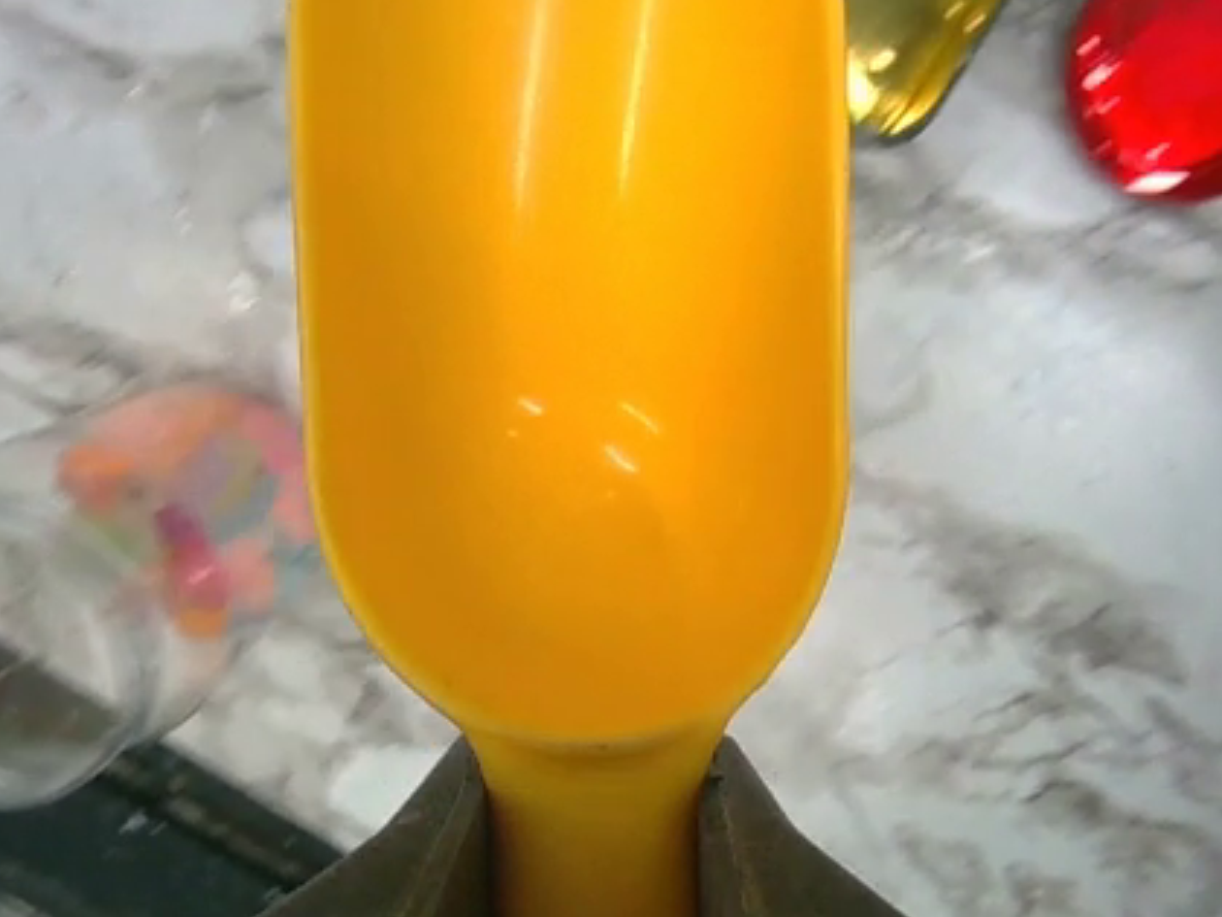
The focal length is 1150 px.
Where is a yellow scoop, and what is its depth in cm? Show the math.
Position in the image: (571, 109)
Endpoints: (350, 602), (813, 602)
Size in the image = 813 - 350 = 463 px
True size ~ 4.9 cm
Distance = focal length * true size / size in the image = 1150 * 4.9 / 463 = 12.2 cm
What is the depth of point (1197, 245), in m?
0.31
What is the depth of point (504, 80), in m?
0.12
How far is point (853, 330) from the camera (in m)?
0.32
